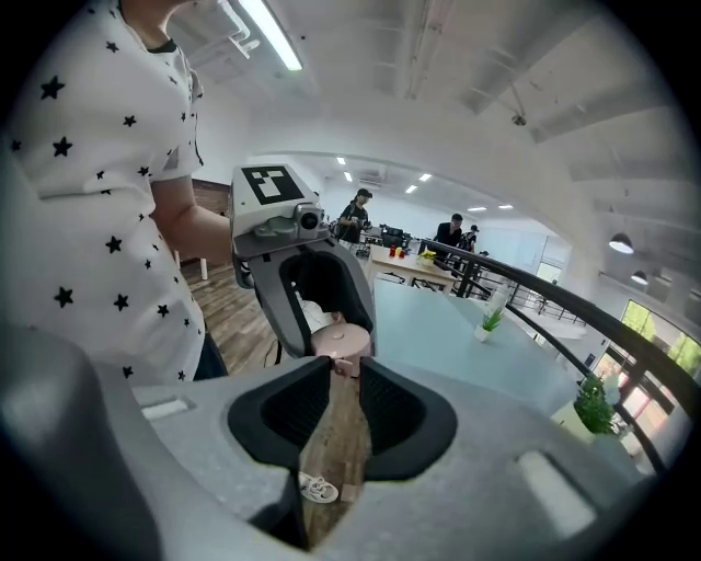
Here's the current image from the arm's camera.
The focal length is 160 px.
> For this image, is the camera closer to pixel (217,266) or not, when compared with pixel (230,350)? Answer yes or no.
no
> Need depth of pixel (392,164) from the camera. (Unit: metres)
about 2.46 m
> Pixel (348,389) or pixel (427,171): which one is nearer the camera?
pixel (348,389)
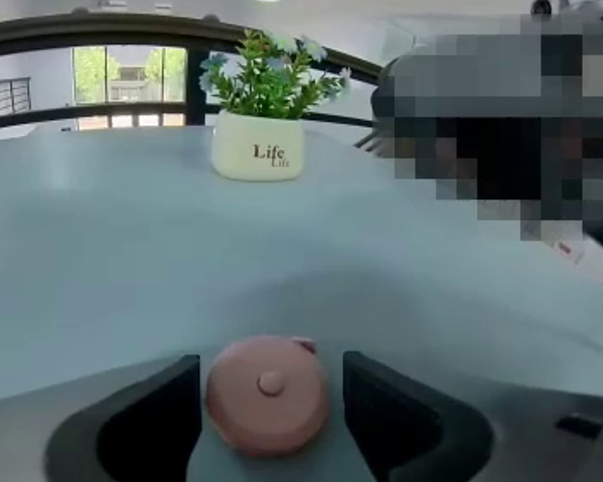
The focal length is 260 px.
> For this image, is the camera closer to pixel (274,21) or not, when compared with pixel (298,283)? Answer yes or no.
no
> Need depth of pixel (297,262) from the camera. (Unit: metres)
about 0.19 m
> Pixel (223,391) or pixel (195,303): which one is nearer the camera?
pixel (223,391)
